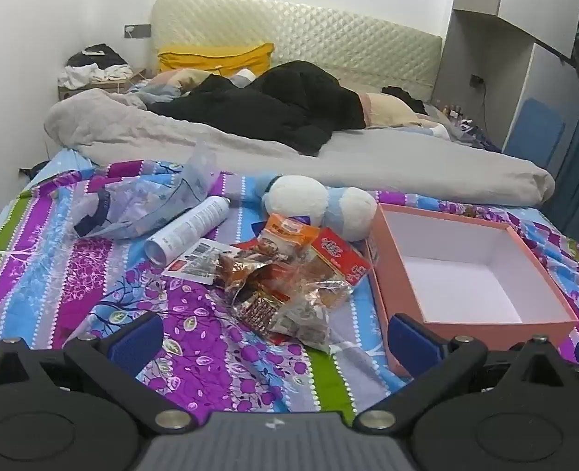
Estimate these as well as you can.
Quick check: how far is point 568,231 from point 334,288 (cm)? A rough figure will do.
255 centimetres or so.

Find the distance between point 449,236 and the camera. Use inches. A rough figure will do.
Its depth is about 27 inches.

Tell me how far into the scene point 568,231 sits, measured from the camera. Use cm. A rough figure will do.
About 203 centimetres from the camera.

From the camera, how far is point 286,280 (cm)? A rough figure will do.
The camera is 56 centimetres from point 286,280.

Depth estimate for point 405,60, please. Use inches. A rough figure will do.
Its depth is about 76 inches.

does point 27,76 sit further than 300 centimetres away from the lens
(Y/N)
N

